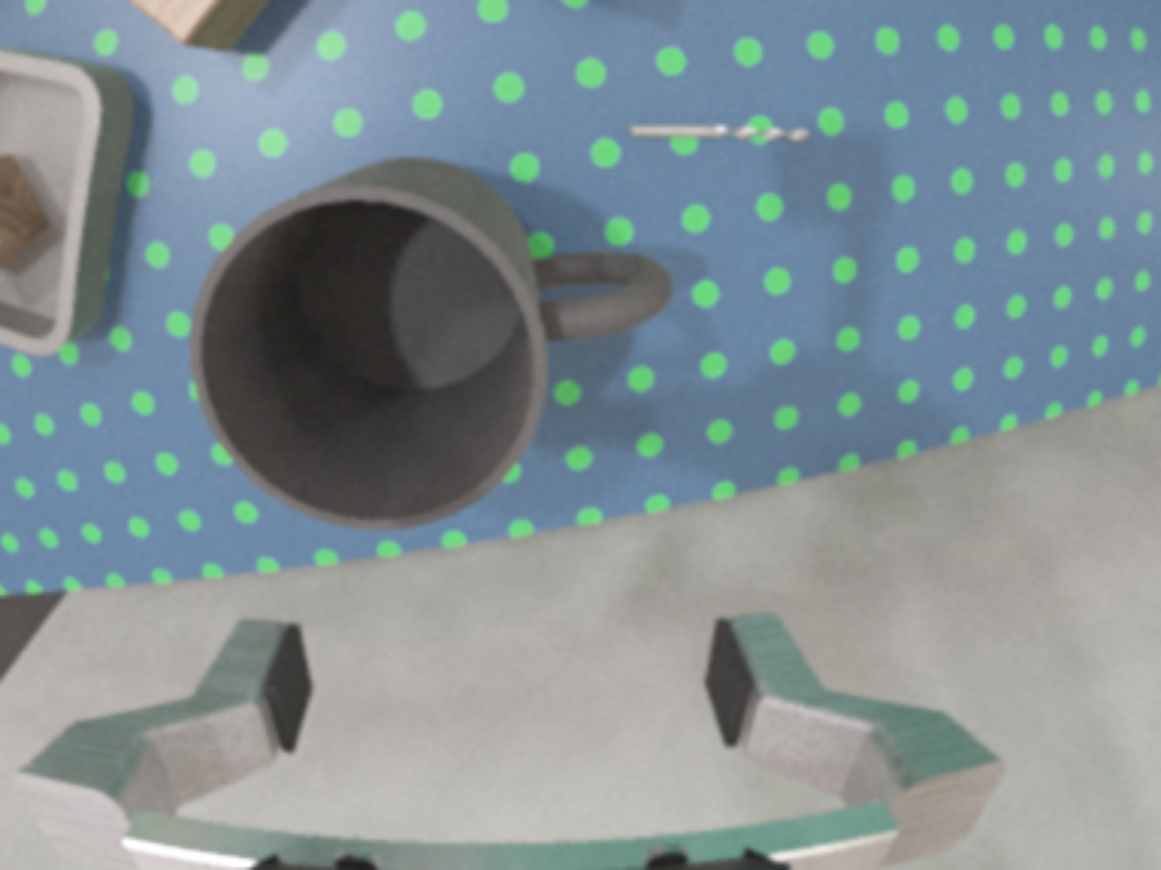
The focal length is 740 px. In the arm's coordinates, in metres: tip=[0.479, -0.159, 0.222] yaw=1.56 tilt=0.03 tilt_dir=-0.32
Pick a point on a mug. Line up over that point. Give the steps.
Mug: at (394, 342)
Where the gripper would land: (508, 356)
Error right in the image ≈ -0.039 m
Error up in the image ≈ 0.007 m
Image right, in the arm's axes = (cos(yaw), sin(yaw)) = (cos(1.56), sin(1.56)) = (0.011, 1.000)
Image up, in the arm's axes = (-sin(yaw), cos(yaw)) = (-1.000, 0.011)
Move = error right · image right + error up · image up = -0.039 · (0.011, 1.000) + 0.007 · (-1.000, 0.011) = (-0.007, -0.039) m
New position = tip + move = (0.479, -0.159) + (-0.007, -0.039) = (0.472, -0.198) m
Distance to move = √((-0.007)² + (-0.039)²) = 0.040 m
Already lined up (within 0.02 m)? 0.040 ≥ 0.02, so no
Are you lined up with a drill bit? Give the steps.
Drill bit: at (712, 131)
Where the gripper would land: (508, 356)
Error right in the image ≈ 0.068 m
Error up in the image ≈ 0.080 m
Image right, in the arm's axes = (cos(yaw), sin(yaw)) = (cos(1.56), sin(1.56)) = (0.011, 1.000)
Image up, in the arm's axes = (-sin(yaw), cos(yaw)) = (-1.000, 0.011)
Move = error right · image right + error up · image up = 0.068 · (0.011, 1.000) + 0.080 · (-1.000, 0.011) = (-0.079, 0.069) m
New position = tip + move = (0.479, -0.159) + (-0.079, 0.069) = (0.400, -0.090) m
Distance to move = √((-0.079)² + 0.069²) = 0.105 m
Lined up (within 0.02 m)? 0.105 ≥ 0.02, so no
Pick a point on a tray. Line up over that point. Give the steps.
Tray: at (43, 158)
Where the gripper would land: (508, 356)
Error right in the image ≈ -0.172 m
Error up in the image ≈ 0.080 m
Image right, in the arm's axes = (cos(yaw), sin(yaw)) = (cos(1.56), sin(1.56)) = (0.011, 1.000)
Image up, in the arm's axes = (-sin(yaw), cos(yaw)) = (-1.000, 0.011)
Move = error right · image right + error up · image up = -0.172 · (0.011, 1.000) + 0.080 · (-1.000, 0.011) = (-0.082, -0.171) m
New position = tip + move = (0.479, -0.159) + (-0.082, -0.171) = (0.397, -0.330) m
Distance to move = √((-0.082)² + (-0.171)²) = 0.190 m
Already lined up (within 0.02 m)? 0.190 ≥ 0.02, so no
